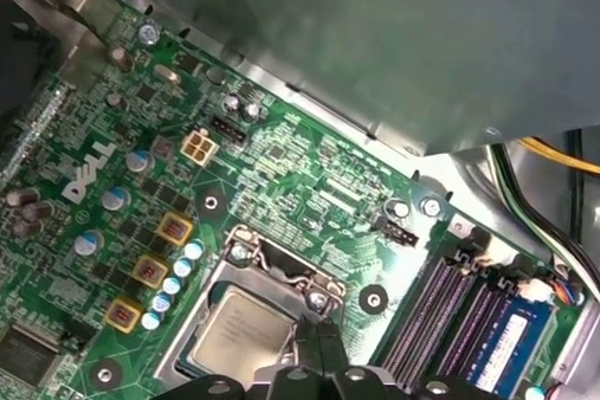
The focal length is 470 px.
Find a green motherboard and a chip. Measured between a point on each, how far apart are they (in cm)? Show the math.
Green motherboard: pixel (140, 162), depth ≈ 17.4 cm
Chip: pixel (21, 354), depth ≈ 17.1 cm
Difference across the image ≈ 8.3 cm
Depth difference = 17.4 - 17.1 = 0.3 cm
Distance = sqrt(difference across the image^2 + depth difference^2) = sqrt(8.3^2 + 0.3^2) = 8.3 cm
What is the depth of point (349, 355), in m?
0.182
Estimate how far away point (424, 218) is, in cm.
19.1
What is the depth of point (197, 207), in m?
0.183
